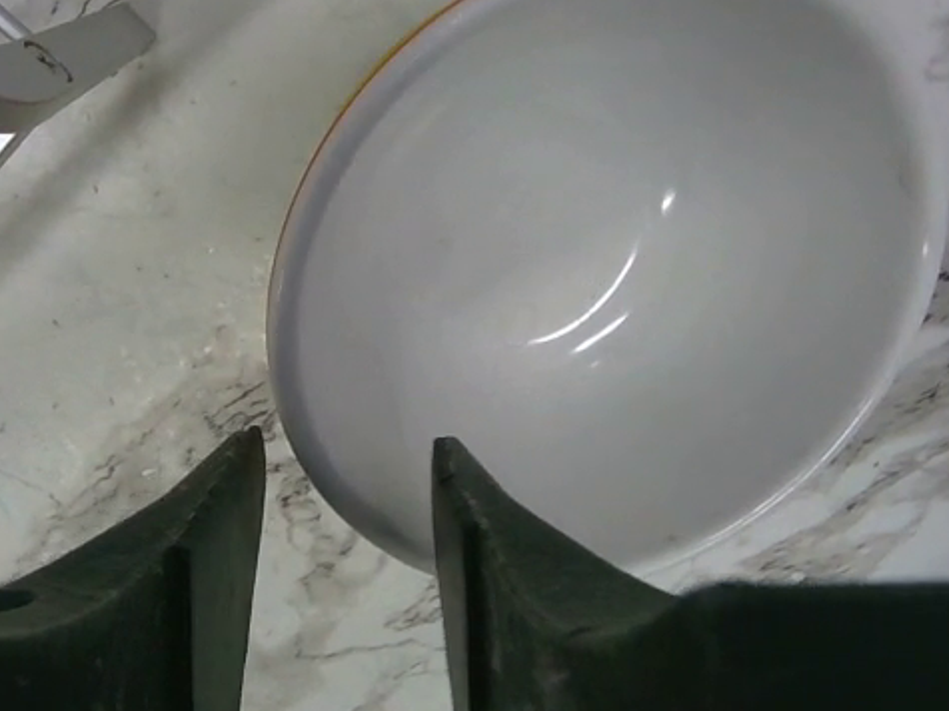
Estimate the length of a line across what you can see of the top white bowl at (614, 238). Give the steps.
Real span: about 11.2 cm
Edges: (296, 450), (904, 73)
Apparent span = sqrt((904 - 296)^2 + (450 - 73)^2) = 715 px
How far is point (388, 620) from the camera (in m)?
0.254
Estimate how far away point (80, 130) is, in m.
0.181
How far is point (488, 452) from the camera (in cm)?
15.9
